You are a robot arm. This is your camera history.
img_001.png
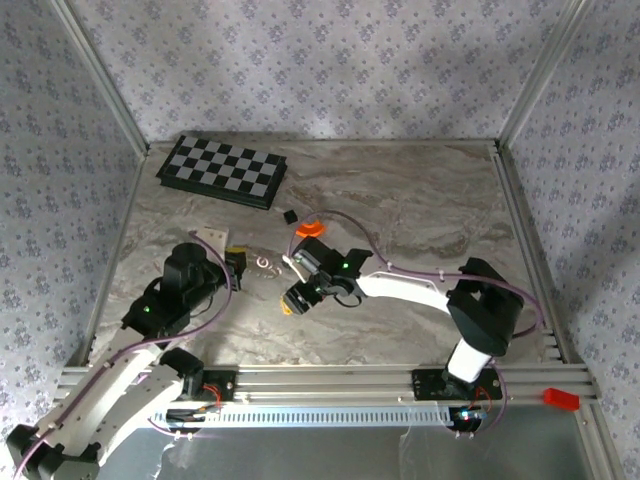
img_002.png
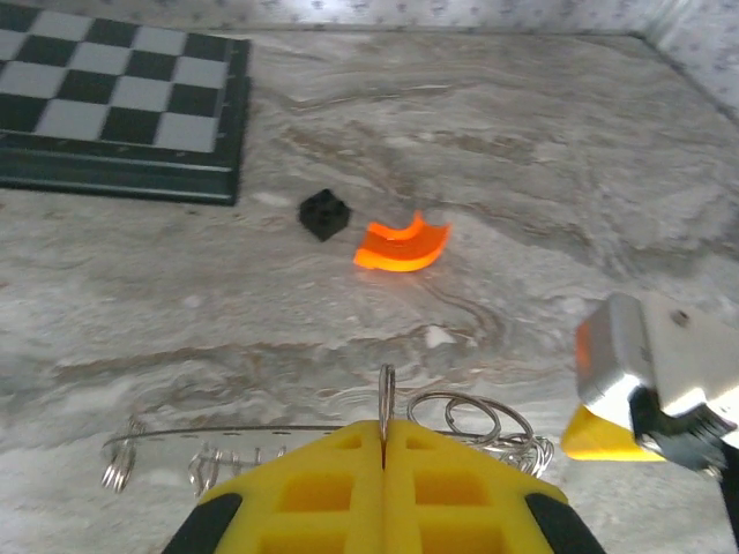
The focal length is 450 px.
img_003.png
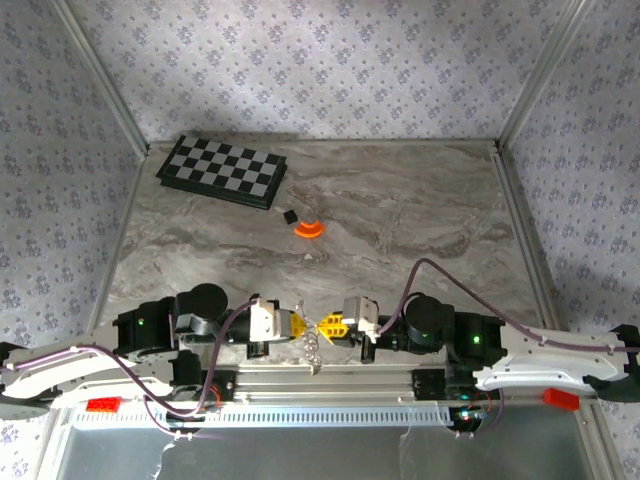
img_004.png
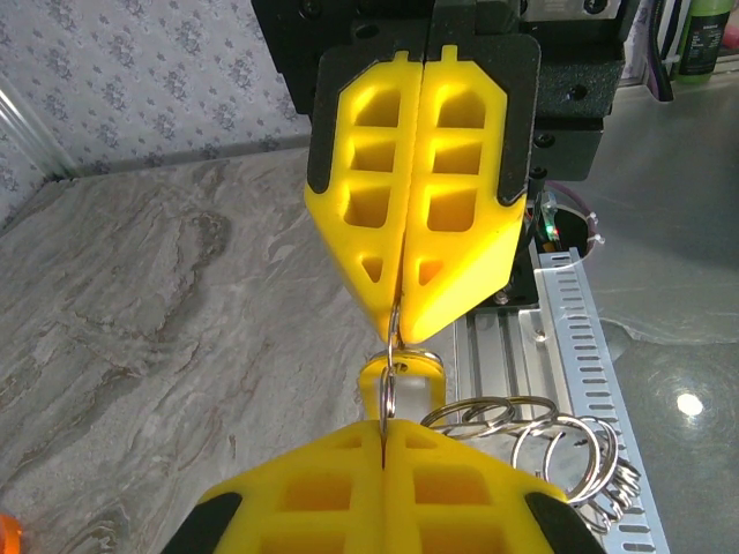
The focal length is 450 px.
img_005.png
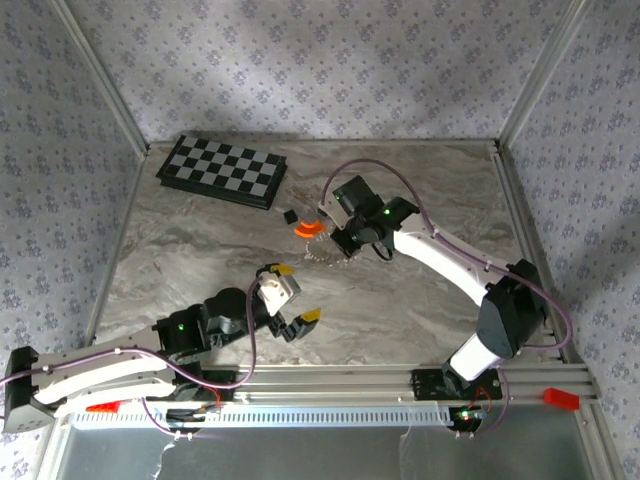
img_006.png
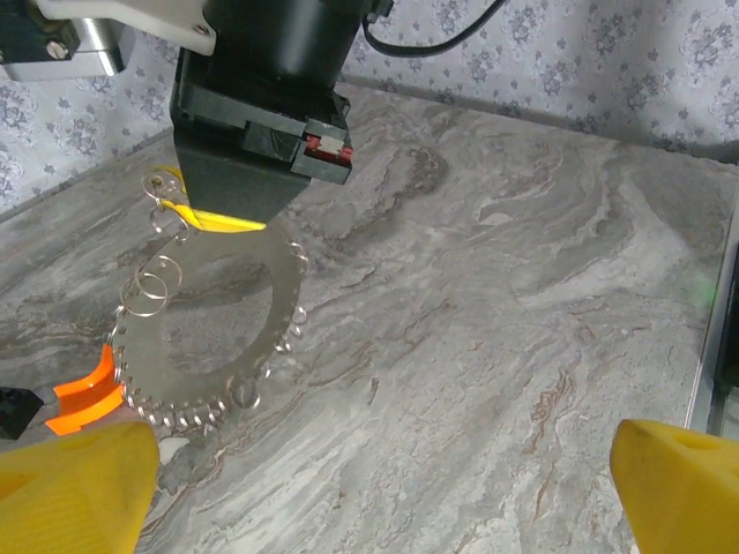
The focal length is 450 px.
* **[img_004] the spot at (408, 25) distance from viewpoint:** 4.4 inches
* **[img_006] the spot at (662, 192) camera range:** 19.2 inches
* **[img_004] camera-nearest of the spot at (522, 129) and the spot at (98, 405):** the spot at (522, 129)
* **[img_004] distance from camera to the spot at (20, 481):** 16.1 inches
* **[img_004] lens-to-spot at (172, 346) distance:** 19.0 inches
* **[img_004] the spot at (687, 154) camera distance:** 20.8 inches
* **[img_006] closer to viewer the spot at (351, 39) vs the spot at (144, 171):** the spot at (351, 39)
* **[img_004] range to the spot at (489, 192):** 3.9 inches
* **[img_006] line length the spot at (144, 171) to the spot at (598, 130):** 25.2 inches
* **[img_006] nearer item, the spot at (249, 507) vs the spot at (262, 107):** the spot at (262, 107)
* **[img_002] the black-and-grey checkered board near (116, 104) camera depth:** 13.8 inches
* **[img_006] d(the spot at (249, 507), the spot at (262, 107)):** 9.6 inches
